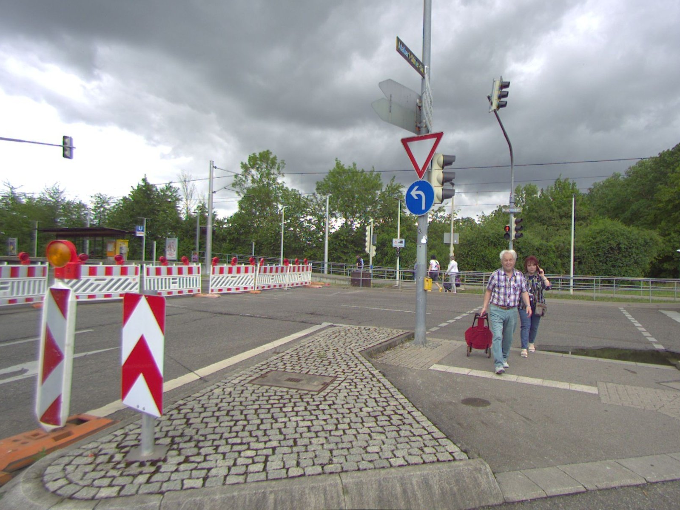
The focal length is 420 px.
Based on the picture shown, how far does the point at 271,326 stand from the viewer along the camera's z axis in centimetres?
858

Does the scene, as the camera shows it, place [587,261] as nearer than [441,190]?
No

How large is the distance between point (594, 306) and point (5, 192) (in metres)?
86.1

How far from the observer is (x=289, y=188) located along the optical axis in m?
48.6

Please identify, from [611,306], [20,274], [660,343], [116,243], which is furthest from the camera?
[116,243]

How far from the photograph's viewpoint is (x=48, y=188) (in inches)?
2544

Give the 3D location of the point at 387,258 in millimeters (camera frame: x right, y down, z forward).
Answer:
(4287, 337, 37374)

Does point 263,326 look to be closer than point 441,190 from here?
No

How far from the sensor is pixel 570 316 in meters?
10.7

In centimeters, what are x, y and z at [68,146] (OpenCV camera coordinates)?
(-1252, -482, 2032)

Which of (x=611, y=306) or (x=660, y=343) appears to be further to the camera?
(x=611, y=306)

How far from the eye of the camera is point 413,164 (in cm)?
717

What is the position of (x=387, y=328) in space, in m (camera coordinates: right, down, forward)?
(0.88, 1.29, 7.65)

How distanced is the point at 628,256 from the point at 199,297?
32894 millimetres

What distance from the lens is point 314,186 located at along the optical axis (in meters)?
43.3

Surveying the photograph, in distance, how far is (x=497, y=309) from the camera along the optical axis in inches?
219

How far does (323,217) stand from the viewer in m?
41.3

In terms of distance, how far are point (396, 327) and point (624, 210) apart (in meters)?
67.7

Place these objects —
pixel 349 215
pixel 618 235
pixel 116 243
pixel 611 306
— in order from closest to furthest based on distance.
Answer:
1. pixel 611 306
2. pixel 618 235
3. pixel 349 215
4. pixel 116 243

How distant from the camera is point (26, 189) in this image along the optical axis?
75.7m

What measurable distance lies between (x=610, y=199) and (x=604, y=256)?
124 ft

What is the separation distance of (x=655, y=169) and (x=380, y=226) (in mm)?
42977

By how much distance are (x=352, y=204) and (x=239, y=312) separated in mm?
28872
